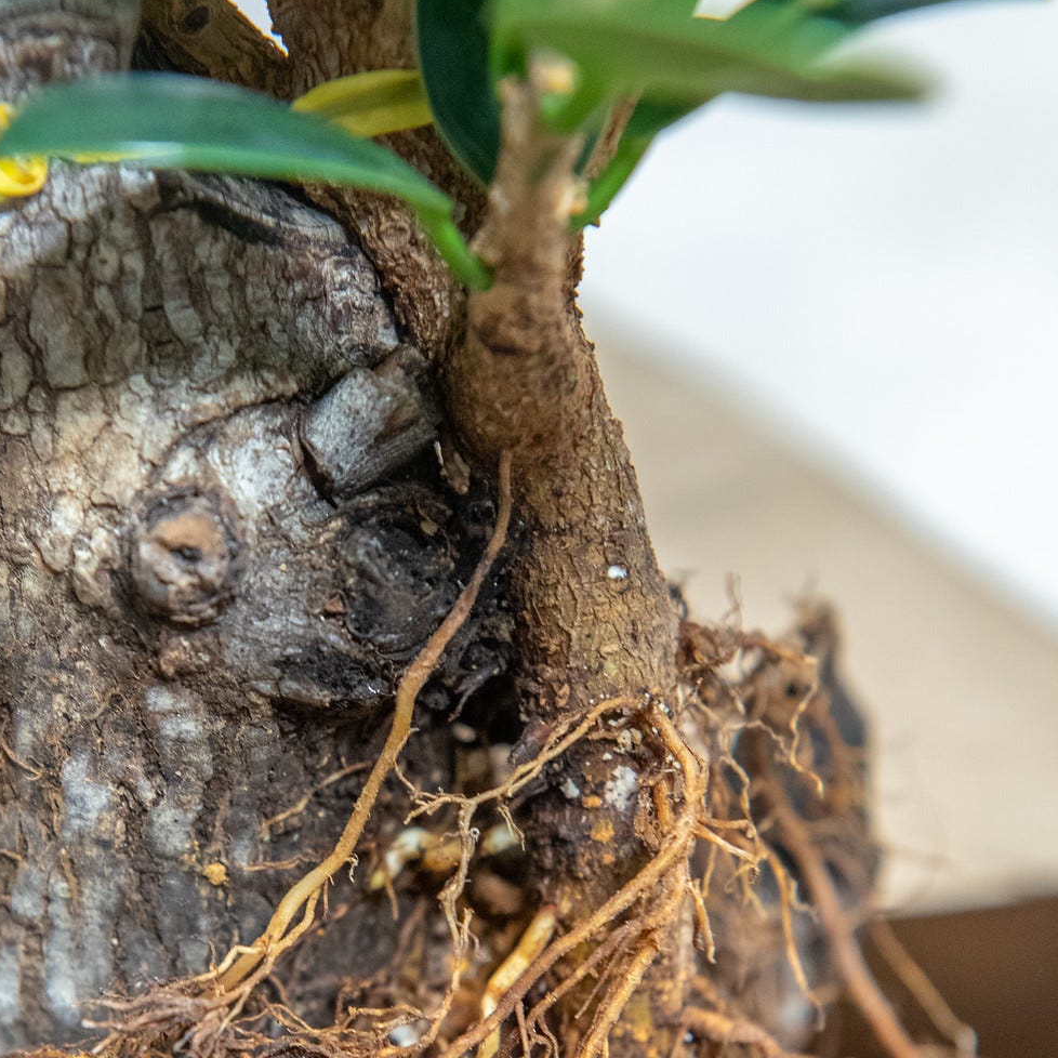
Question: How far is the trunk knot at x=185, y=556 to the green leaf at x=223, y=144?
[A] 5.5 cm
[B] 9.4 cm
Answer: [A] 5.5 cm

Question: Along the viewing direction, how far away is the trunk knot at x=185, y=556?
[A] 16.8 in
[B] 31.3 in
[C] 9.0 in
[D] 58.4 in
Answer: [C] 9.0 in

